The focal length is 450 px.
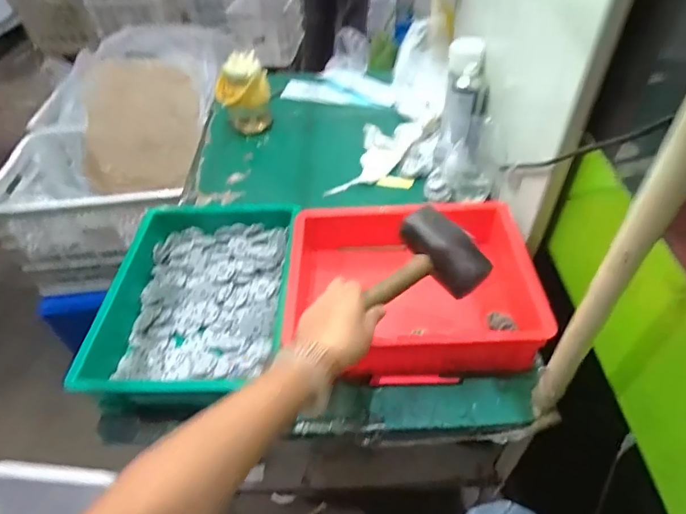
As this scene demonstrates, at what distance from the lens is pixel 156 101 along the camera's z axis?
4.619 ft

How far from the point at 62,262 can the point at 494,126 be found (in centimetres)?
113.2

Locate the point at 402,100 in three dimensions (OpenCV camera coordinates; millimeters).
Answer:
(153, -404, 1159)

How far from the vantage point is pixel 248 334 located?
2.165 feet

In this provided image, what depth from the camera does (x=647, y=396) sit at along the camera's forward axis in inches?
19.26

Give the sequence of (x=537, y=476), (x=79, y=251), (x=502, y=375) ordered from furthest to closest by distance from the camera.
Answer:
(x=79, y=251) → (x=537, y=476) → (x=502, y=375)

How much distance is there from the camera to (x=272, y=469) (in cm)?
79.2

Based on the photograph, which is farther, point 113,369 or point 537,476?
point 537,476

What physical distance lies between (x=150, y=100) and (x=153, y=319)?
967mm

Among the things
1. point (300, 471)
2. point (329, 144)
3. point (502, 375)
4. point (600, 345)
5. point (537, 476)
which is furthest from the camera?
point (329, 144)

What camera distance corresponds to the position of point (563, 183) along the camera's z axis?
64.7cm

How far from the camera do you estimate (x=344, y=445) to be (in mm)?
827

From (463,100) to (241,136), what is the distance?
52.9 cm

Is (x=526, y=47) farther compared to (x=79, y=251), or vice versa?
(x=79, y=251)

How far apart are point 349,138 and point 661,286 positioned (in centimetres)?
76.1

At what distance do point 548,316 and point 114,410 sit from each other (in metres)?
0.58

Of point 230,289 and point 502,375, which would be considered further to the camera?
point 230,289

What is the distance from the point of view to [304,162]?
3.430 ft

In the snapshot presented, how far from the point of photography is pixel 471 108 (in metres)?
0.92

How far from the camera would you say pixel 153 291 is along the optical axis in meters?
0.71

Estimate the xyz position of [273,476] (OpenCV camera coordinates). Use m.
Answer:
(-0.122, 0.387, 0.790)

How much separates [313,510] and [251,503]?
17.6 centimetres

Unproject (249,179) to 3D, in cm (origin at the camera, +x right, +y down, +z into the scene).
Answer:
(-20.8, -17.2, 99.5)
